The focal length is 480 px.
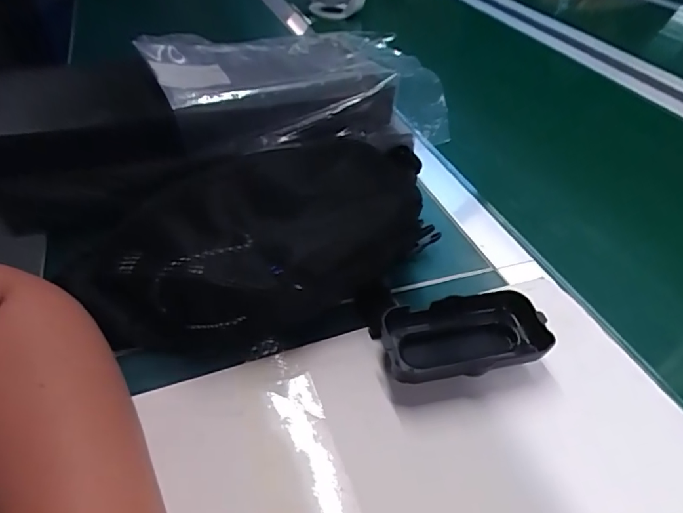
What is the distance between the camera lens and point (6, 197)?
1.237 ft

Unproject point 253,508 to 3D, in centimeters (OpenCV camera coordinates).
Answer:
(-4.6, 13.4, 25.6)

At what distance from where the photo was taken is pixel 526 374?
0.321 m

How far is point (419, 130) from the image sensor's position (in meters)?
0.462

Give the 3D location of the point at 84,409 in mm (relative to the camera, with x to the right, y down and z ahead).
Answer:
(-122, 72, 228)

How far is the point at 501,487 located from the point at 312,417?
115 millimetres

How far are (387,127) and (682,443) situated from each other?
326mm

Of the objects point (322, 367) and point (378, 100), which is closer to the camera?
point (322, 367)

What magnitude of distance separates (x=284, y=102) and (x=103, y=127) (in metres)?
0.142

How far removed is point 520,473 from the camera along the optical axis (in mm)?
280

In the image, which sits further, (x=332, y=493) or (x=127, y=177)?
(x=127, y=177)

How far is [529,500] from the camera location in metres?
0.269

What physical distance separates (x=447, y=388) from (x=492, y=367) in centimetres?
3.4

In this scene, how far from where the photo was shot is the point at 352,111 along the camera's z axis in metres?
0.418

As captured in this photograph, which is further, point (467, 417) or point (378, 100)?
point (378, 100)

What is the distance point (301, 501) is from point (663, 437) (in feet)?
0.731

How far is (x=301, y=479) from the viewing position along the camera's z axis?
0.267m

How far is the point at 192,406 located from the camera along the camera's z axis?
0.955 ft

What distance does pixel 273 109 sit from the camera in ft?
1.297

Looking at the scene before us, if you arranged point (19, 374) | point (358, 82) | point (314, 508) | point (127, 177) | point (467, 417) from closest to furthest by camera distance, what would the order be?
point (19, 374) < point (314, 508) < point (467, 417) < point (127, 177) < point (358, 82)

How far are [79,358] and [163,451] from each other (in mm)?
71

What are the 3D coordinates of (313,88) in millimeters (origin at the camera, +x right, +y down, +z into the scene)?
(-23, -141, 404)

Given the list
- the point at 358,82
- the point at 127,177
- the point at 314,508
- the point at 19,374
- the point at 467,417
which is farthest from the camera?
the point at 358,82
